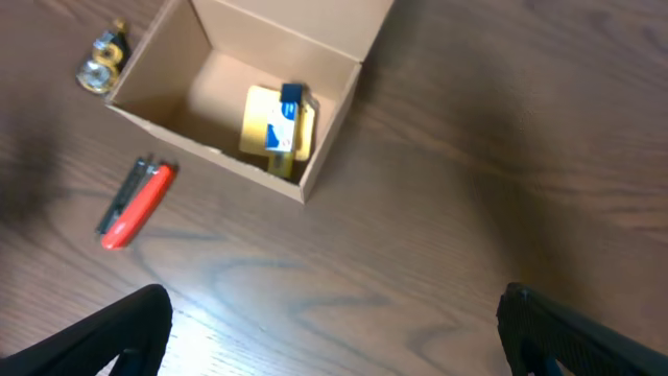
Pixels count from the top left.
[request] Would a leftward sideways sweep of the gripper, in the camera's view, be the direction that could clip the red stapler located at (149, 179)?
[reply] yes
[request] In the camera's view, would moving the gripper a little to the left bring it sideways nearer to the red stapler located at (149, 179)?
[reply] yes
